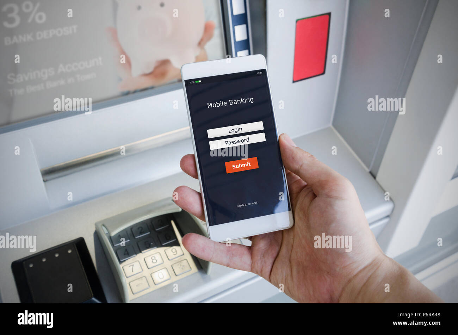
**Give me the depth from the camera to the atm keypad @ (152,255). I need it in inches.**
Depth: 17.1 inches.

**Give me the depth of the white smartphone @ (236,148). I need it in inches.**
Depth: 16.7 inches.

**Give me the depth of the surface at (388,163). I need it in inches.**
Depth: 19.1 inches.

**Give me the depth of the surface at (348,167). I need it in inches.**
Depth: 20.5 inches.

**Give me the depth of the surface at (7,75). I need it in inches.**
Depth: 15.9 inches.

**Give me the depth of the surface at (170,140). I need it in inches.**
Depth: 19.4 inches.

